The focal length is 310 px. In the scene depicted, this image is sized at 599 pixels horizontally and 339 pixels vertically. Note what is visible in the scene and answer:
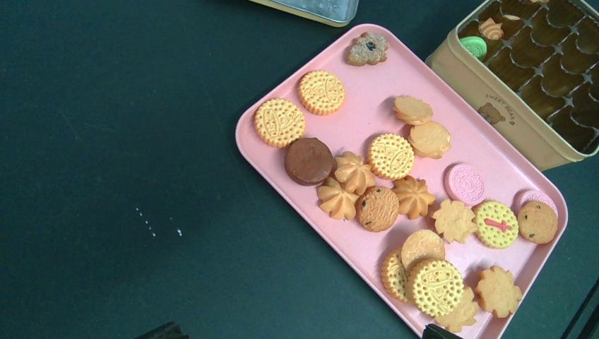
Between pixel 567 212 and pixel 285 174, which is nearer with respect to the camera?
pixel 285 174

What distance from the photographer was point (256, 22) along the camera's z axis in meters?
0.331

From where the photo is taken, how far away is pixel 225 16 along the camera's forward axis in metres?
0.327

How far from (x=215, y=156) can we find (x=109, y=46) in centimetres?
15.3

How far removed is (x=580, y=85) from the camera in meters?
0.327

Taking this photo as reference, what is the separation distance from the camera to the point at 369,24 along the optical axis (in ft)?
1.116

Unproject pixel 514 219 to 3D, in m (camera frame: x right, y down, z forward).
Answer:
(0.214, 0.048, 0.307)

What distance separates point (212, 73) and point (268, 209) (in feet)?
0.483

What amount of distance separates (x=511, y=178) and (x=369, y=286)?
0.198 meters

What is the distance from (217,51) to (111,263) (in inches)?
8.59

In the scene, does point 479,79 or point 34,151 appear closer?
point 34,151

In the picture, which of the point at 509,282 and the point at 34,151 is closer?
the point at 34,151

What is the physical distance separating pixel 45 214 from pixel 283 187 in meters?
0.196

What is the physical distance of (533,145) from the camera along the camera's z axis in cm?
31.2

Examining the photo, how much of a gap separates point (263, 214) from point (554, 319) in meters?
0.299

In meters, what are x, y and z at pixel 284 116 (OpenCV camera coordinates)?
(-0.017, -0.052, 0.291)

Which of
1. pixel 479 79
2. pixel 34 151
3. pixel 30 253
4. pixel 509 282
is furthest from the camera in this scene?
pixel 479 79

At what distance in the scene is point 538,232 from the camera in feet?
0.988

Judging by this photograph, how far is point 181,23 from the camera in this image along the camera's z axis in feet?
1.037

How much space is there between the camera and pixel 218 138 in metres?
0.288

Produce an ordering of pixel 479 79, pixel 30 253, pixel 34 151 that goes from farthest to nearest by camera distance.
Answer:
pixel 479 79
pixel 34 151
pixel 30 253

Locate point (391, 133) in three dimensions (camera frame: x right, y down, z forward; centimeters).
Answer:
(9.3, -4.0, 31.8)

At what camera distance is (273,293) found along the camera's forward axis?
0.849 ft
